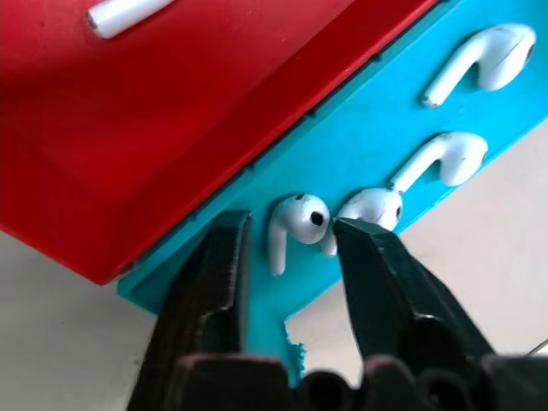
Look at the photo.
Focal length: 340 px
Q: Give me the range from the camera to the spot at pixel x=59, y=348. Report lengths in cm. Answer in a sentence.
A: The spot at pixel x=59, y=348 is at a depth of 10.8 cm.
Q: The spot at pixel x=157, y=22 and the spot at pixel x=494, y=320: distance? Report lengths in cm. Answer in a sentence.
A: The segment joining the spot at pixel x=157, y=22 and the spot at pixel x=494, y=320 has a length of 19.1 cm.
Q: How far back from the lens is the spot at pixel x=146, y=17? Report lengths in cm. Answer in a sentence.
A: The spot at pixel x=146, y=17 appears at a camera distance of 7.7 cm.
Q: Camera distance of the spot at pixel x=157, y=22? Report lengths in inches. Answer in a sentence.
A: The estimated depth of the spot at pixel x=157, y=22 from the camera is 3.1 in.
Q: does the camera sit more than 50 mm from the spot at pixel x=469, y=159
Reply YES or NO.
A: YES
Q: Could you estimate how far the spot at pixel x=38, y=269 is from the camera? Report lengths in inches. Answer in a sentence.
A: The camera is separated from the spot at pixel x=38, y=269 by 3.7 in.
